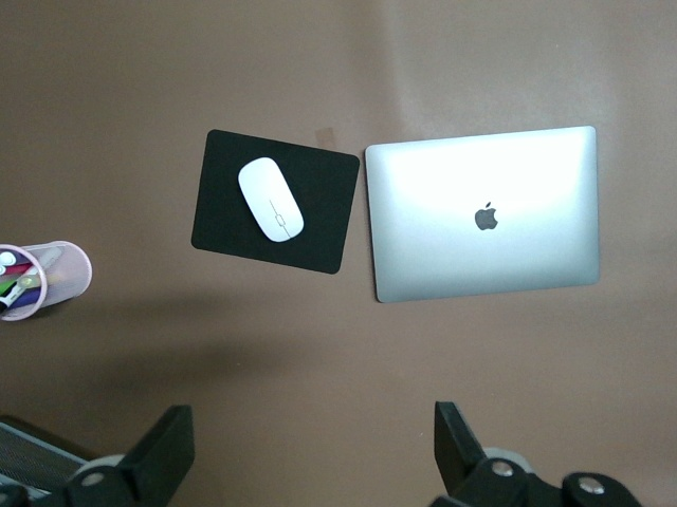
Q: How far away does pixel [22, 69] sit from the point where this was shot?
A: About 535 mm
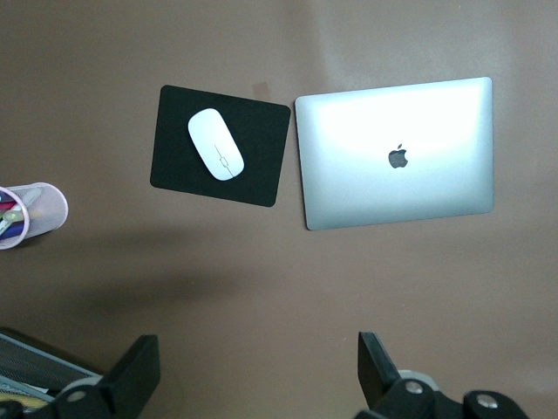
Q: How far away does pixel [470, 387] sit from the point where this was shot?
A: About 592 mm
